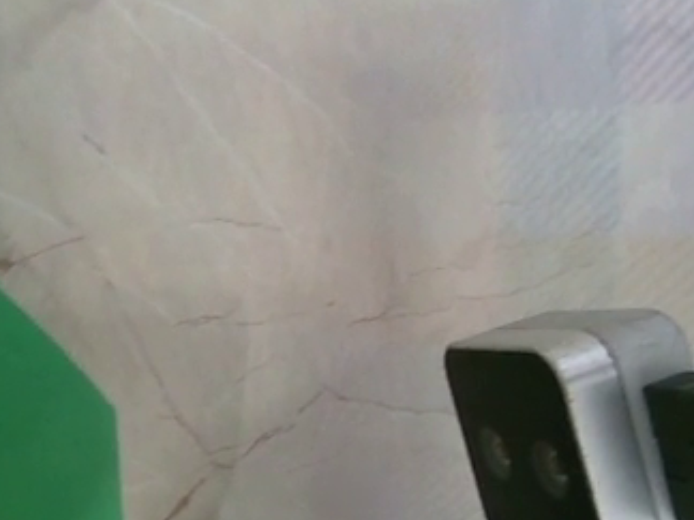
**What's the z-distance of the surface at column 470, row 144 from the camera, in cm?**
23.1 centimeters

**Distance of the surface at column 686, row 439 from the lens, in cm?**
12.7 centimeters

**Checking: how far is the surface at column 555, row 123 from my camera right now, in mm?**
285 millimeters

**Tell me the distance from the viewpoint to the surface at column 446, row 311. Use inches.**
8.7 inches

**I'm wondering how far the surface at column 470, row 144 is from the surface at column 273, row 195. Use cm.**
8.8 centimeters

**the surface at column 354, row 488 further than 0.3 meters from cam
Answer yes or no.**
No

